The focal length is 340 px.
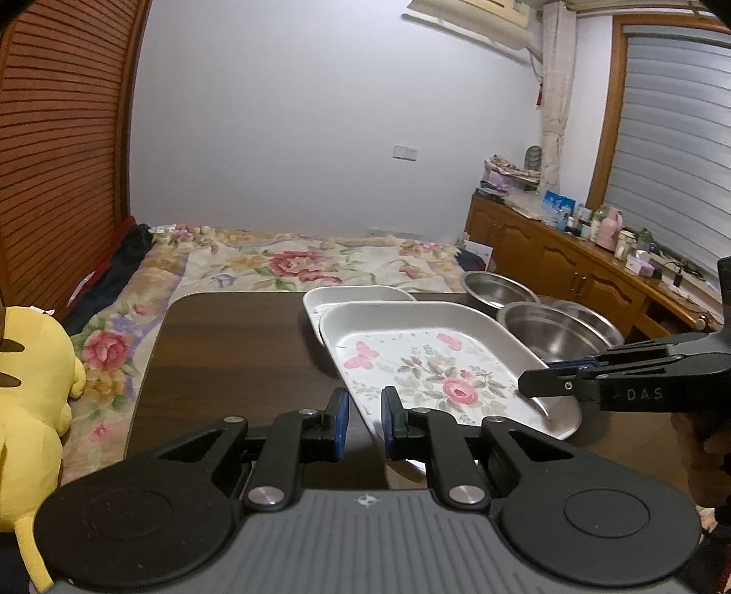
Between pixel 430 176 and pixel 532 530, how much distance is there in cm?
249.2

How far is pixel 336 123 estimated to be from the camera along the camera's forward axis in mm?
1914

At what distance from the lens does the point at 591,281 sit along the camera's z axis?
4.690 ft

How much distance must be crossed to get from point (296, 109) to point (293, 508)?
88.27 inches

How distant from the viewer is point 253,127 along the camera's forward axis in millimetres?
1780

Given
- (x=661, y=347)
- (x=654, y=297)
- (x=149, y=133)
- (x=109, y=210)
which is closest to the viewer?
(x=661, y=347)

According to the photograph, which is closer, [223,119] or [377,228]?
[223,119]

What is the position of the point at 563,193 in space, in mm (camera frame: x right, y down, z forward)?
(1361, -879, 1996)

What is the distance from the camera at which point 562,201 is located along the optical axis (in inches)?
73.51

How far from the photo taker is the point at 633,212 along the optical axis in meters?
1.522

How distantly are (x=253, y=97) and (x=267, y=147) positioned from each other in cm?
35.9

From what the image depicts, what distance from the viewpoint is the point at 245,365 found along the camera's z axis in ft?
1.087

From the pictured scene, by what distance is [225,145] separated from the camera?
1786 millimetres

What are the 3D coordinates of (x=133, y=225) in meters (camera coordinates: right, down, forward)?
(-0.902, -0.356, 1.032)

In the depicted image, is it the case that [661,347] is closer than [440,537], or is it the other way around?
[440,537]

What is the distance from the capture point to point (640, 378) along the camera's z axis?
5.13 inches

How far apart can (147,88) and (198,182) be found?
787 mm

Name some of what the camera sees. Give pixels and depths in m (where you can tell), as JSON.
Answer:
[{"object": "flowered quilt", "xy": [297, 261], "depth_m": 1.278}, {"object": "dark table", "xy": [229, 347], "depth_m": 0.349}, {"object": "yellow plush toy", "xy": [28, 411]}, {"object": "wooden cabinet", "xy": [571, 270], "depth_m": 1.555}]
